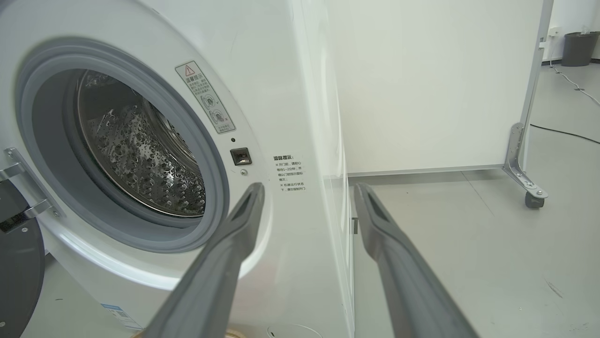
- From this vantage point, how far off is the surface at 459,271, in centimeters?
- ~56.1 centimeters
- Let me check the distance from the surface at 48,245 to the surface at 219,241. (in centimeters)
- ~56.0 centimeters
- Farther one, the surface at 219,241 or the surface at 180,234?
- The surface at 180,234
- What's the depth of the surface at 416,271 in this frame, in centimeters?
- ~6.3 centimeters
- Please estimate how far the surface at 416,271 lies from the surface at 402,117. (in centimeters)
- ~78.8 centimeters
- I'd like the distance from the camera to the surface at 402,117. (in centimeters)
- ~76.0 centimeters
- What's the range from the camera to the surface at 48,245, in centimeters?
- ~40.0 centimeters
